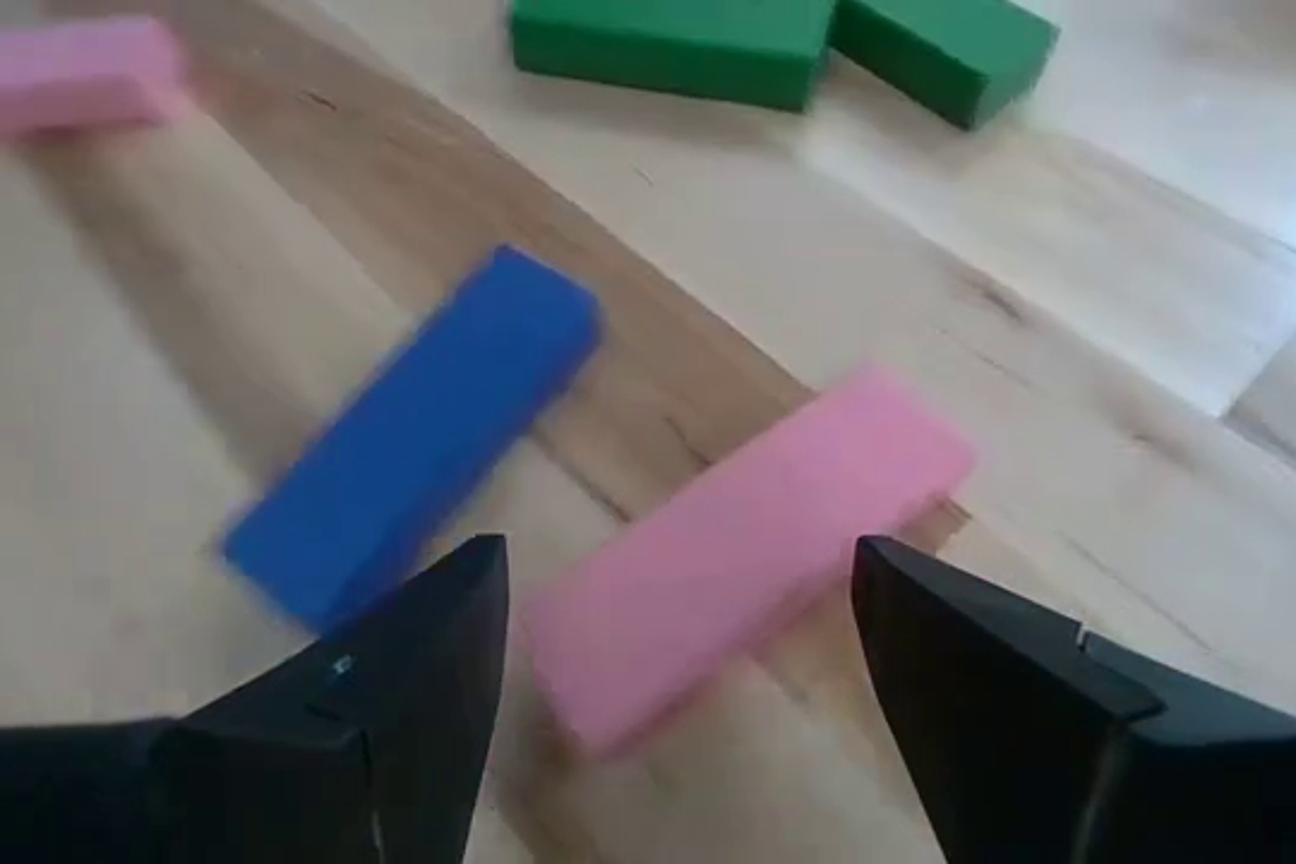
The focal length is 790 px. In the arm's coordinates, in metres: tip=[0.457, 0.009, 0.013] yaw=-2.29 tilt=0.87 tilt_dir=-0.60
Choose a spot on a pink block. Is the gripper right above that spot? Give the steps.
Pink block: at (735, 555)
Going straight down, the gripper lands at: (707, 590)
Gap right in the picture ≈ 0.005 m
Gap up in the picture ≈ 0.005 m
Picture right, in the arm's axes = (cos(yaw), sin(yaw)) = (cos(-2.29), sin(-2.29)) = (-0.659, -0.752)
Picture up, in the arm's axes = (-sin(yaw), cos(yaw)) = (0.752, -0.659)
Move = gap right × picture right + gap up × picture up = 0.005 × (-0.659, -0.752) + 0.005 × (0.752, -0.659) = (0.000, -0.007) m
Goal = tip + move = (0.457, 0.009) + (0.000, -0.007) = (0.457, 0.002) m
Distance to move = √(0.000² + (-0.007)²) = 0.007 m
Lined up (within 0.02 m)? 0.007 < 0.02, so yes
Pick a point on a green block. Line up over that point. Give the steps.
Green block: at (958, 51)
Going straight down, the gripper lands at: (707, 590)
Gap right in the picture ≈ 0.057 m
Gap up in the picture ≈ 0.112 m
Picture right, in the arm's axes = (cos(yaw), sin(yaw)) = (cos(-2.29), sin(-2.29)) = (-0.659, -0.752)
Picture up, in the arm's axes = (-sin(yaw), cos(yaw)) = (0.752, -0.659)
Move = gap right × picture right + gap up × picture up = 0.057 × (-0.659, -0.752) + 0.112 × (0.752, -0.659) = (0.047, -0.117) m
Goal = tip + move = (0.457, 0.009) + (0.047, -0.117) = (0.504, -0.108) m
Distance to move = √(0.047² + (-0.117)²) = 0.126 m
Lined up already (within 0.02 m)? 0.126 ≥ 0.02, so no
